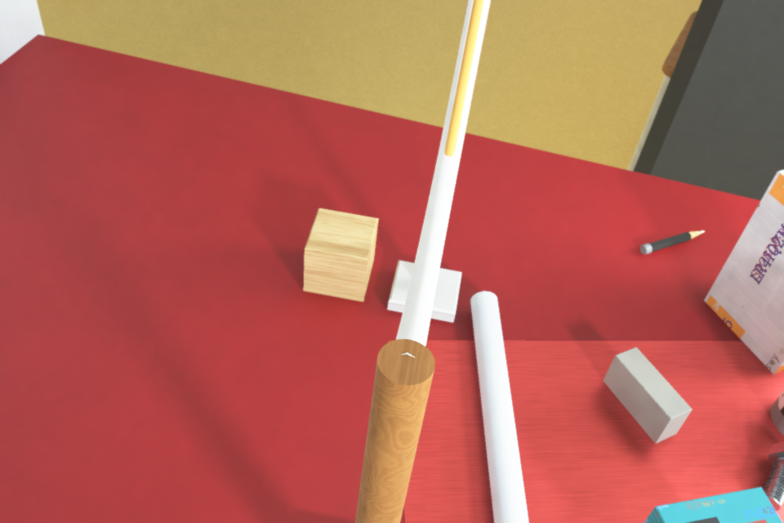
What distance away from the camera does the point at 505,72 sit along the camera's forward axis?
110.61 inches

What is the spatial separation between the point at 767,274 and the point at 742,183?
3.516ft

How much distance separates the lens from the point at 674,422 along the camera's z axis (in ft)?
2.01

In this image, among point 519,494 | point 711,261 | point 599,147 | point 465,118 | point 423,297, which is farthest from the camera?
point 599,147

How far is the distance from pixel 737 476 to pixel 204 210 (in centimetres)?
54.5

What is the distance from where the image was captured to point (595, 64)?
291.4cm

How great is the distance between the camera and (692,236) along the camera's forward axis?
0.81 meters

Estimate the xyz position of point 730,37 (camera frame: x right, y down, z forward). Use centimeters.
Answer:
(64.0, -42.4, 144.5)

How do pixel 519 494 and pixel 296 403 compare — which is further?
pixel 296 403

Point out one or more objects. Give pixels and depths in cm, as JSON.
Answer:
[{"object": "bolt", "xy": [776, 476], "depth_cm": 59.8}, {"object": "block", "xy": [647, 395], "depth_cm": 62.2}]

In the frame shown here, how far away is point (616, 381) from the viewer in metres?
0.65

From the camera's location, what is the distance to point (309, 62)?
2.73 metres

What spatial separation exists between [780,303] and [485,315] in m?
0.26

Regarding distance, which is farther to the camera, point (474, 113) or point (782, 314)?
point (474, 113)

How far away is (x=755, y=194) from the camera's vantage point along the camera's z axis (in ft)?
5.43

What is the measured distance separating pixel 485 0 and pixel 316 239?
0.29m

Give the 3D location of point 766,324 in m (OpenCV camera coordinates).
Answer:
(0.338, 0.056, 0.690)

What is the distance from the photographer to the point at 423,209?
32.02 inches
